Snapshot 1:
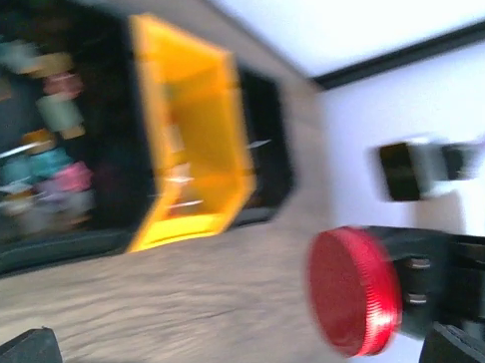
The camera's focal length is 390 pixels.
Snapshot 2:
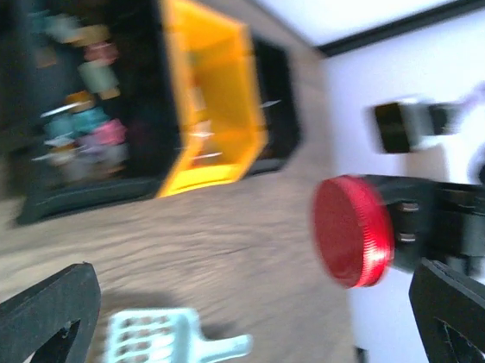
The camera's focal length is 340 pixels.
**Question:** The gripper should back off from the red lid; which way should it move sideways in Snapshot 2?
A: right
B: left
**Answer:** B: left

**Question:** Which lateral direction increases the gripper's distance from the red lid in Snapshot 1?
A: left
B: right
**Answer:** A: left

